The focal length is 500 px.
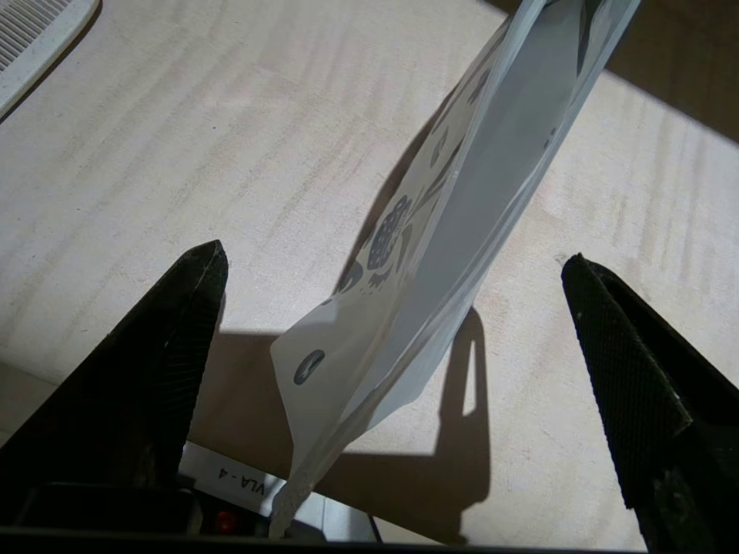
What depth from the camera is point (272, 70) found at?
0.18 metres

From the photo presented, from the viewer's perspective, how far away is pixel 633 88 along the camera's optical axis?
221 millimetres

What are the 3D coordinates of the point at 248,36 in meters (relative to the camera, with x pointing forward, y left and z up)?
(0.185, 0.046, 0.091)

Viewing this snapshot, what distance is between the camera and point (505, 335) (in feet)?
0.61

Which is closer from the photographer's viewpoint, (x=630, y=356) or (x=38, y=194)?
(x=630, y=356)

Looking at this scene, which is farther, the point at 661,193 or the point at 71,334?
the point at 661,193

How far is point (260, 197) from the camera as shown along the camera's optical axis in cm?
17.5

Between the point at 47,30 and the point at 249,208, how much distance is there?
0.303ft

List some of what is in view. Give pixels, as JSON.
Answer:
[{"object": "printed bag", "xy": [444, 222]}]

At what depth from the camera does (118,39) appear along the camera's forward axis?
0.17 meters

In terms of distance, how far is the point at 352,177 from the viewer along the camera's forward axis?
184 mm

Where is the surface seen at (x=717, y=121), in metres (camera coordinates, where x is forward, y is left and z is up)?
(0.227, -0.156, 0.070)

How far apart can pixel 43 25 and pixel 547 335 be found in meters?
0.21

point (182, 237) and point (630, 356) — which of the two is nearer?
point (630, 356)

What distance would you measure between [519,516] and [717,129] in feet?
0.62

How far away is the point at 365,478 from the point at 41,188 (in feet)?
0.48

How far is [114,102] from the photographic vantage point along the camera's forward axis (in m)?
0.17

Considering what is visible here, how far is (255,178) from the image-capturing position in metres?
0.18
